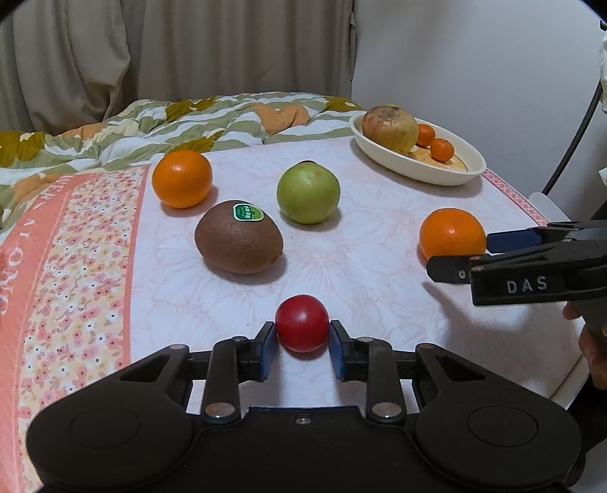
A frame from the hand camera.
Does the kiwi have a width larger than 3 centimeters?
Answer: yes
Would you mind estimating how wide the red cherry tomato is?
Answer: approximately 2.8 centimeters
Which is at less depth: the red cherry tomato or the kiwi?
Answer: the red cherry tomato
